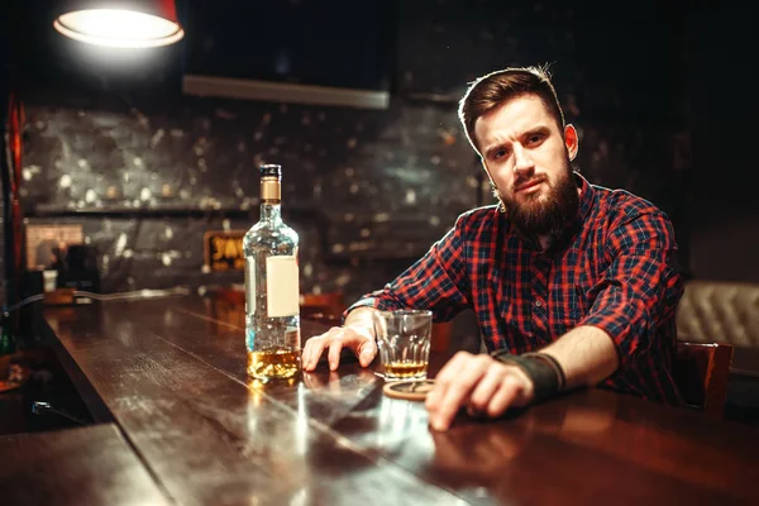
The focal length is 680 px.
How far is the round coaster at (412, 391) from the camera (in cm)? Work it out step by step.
Edge pixels: (382, 390), (433, 387)
True size ≈ 7.8 cm
Size in pixels = √((433 - 382)² + (390 - 387)²) = 51 px
Depth = focal length × true size / size in pixels = 680 × 7.8 / 51 = 104.0 cm
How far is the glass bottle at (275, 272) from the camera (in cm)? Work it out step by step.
Edge pixels: (270, 164), (272, 380)
True size ≈ 37.8 cm
Size in pixels = √((272 - 270)² + (380 - 164)²) = 216 px
Depth = focal length × true size / size in pixels = 680 × 37.8 / 216 = 119.0 cm
